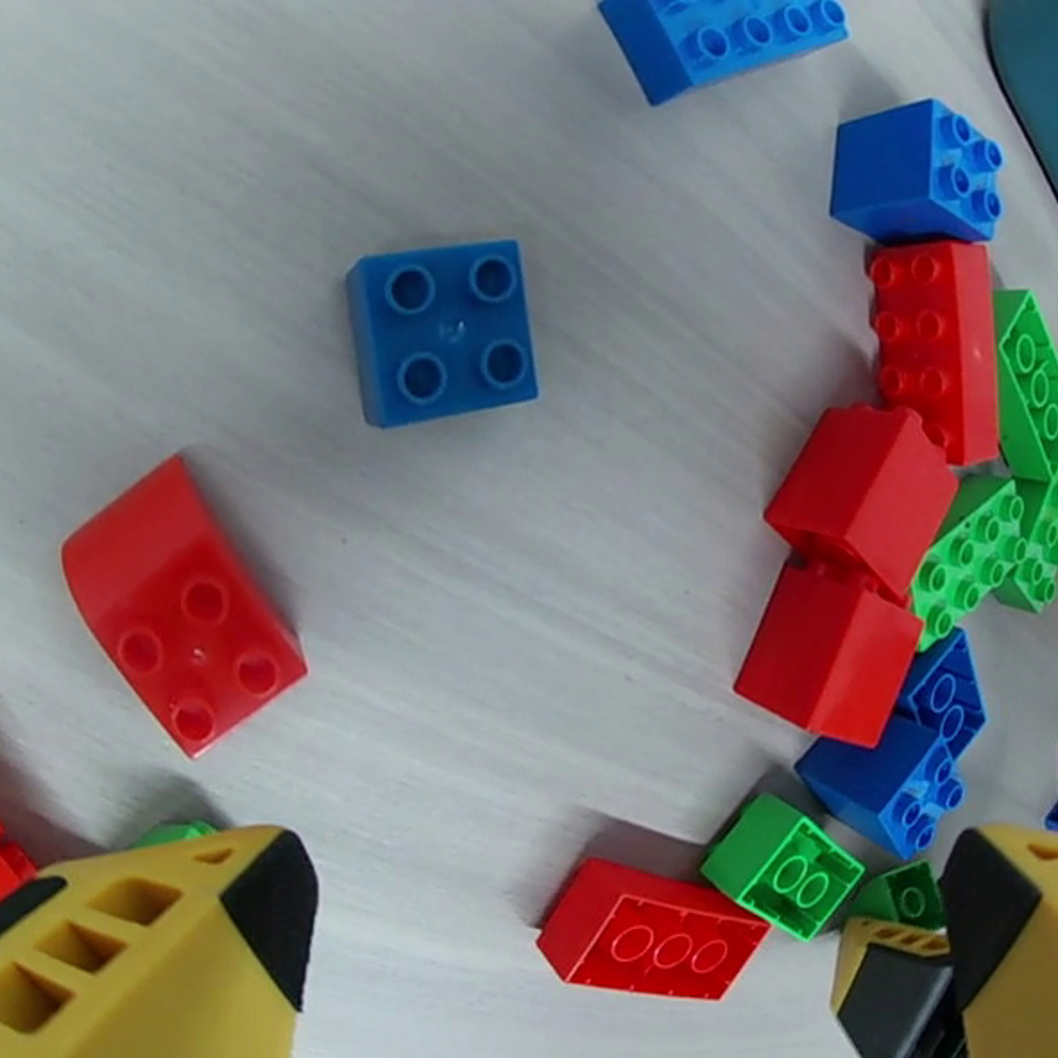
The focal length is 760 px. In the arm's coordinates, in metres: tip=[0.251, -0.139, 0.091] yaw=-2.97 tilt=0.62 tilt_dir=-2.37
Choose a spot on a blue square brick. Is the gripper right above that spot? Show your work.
Blue square brick: at (444, 333)
Spot straight below the gripper: (415, 703)
Error right in the image ≈ 0.001 m
Error up in the image ≈ 0.078 m
Image right, in the arm's axes = (cos(yaw), sin(yaw)) = (cos(-2.97), sin(-2.97)) = (-0.985, -0.171)
Image up, in the arm's axes = (-sin(yaw), cos(yaw)) = (0.171, -0.985)
Move = error right · image right + error up · image up = 0.001 · (-0.985, -0.171) + 0.078 · (0.171, -0.985) = (0.012, -0.077) m
Goal = tip + move = (0.251, -0.139) + (0.012, -0.077) = (0.263, -0.216) m
Length of the move = √(0.012² + (-0.077)²) = 0.078 m
Lined up (within 0.02 m)? 0.078 ≥ 0.02, so no
